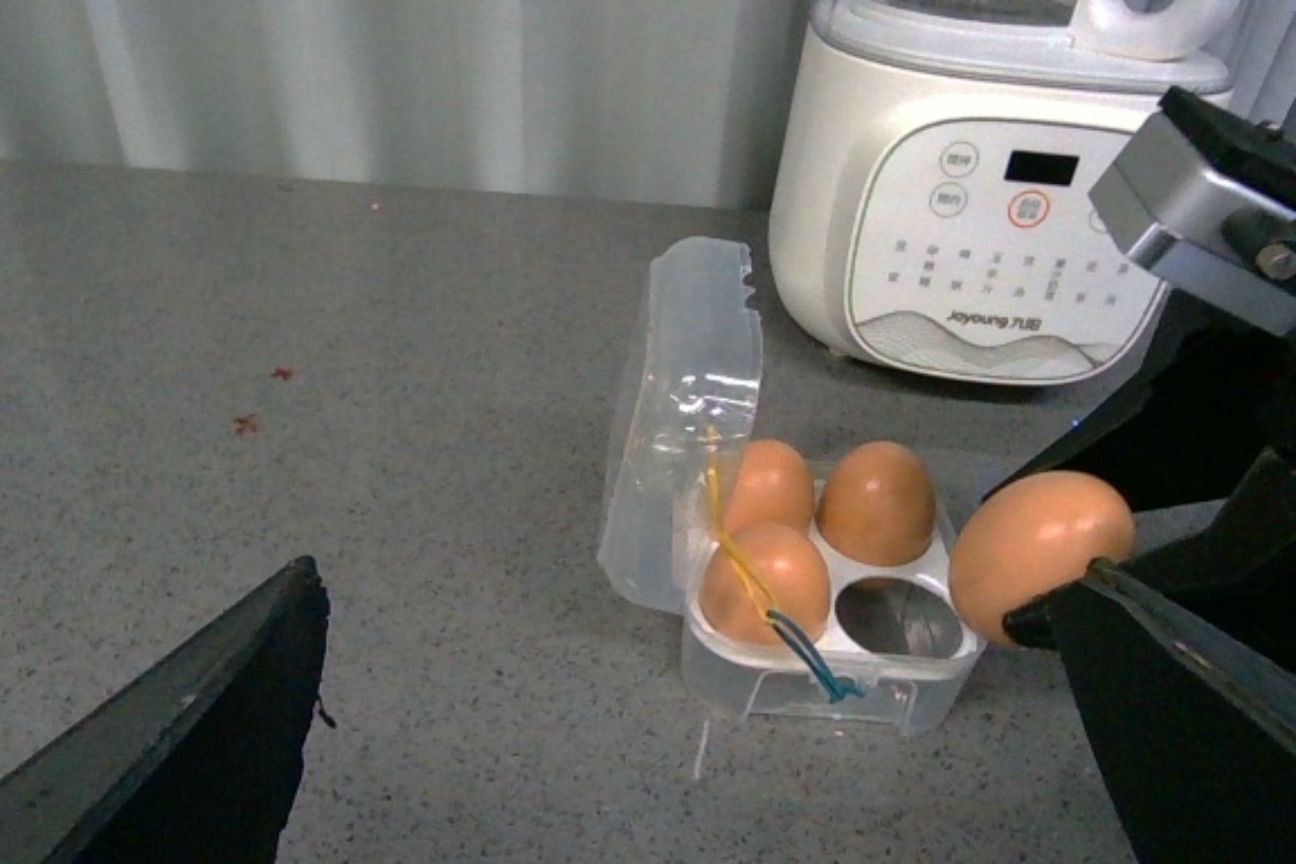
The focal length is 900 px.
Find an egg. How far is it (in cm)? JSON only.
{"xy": [1033, 536], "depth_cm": 23.5}
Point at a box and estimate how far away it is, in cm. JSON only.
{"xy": [898, 653], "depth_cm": 31.0}
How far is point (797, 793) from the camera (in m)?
0.28
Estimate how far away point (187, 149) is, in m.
0.71
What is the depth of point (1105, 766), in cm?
9.2
